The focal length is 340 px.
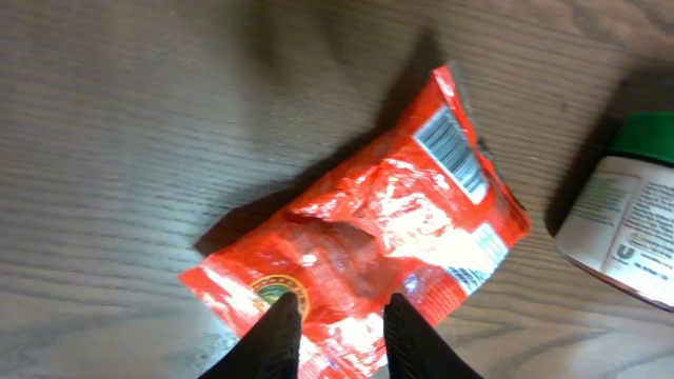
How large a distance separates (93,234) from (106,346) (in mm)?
66

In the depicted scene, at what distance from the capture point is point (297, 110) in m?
0.162

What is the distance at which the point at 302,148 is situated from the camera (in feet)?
0.551

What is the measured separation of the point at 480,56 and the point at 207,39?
12.9 cm

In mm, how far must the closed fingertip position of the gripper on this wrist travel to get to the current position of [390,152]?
74

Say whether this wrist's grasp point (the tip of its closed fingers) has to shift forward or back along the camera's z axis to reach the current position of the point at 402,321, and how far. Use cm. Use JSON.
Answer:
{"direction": "back", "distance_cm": 2.1}

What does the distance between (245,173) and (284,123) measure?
3.1cm

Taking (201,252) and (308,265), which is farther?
(201,252)

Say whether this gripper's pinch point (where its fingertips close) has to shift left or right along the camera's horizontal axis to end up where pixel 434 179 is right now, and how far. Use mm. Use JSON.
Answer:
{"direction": "right", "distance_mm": 42}

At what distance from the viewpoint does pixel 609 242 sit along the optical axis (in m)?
0.164

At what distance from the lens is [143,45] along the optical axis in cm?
14.3

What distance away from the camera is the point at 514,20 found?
0.168 m

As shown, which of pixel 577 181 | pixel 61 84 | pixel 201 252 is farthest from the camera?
pixel 577 181

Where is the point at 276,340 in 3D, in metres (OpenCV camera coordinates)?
(-0.013, 0.030, 0.067)

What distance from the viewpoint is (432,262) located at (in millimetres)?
165

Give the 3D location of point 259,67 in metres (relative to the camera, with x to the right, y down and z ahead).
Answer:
(-0.036, -0.055, 0.153)

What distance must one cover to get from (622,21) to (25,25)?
0.908 ft

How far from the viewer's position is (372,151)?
0.153 m

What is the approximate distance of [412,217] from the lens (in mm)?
155

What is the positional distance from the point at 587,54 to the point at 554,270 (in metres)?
0.132

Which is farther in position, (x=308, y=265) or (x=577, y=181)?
(x=577, y=181)

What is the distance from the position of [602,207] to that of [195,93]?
0.671 ft

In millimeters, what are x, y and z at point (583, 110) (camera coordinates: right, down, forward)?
(137, -45, 190)

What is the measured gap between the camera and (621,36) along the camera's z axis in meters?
0.180

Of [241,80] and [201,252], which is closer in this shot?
[241,80]

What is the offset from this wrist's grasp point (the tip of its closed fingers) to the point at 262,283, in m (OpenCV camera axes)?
(-0.033, 0.008, 0.056)

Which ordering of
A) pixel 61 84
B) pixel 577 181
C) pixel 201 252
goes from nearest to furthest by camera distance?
pixel 61 84 → pixel 201 252 → pixel 577 181
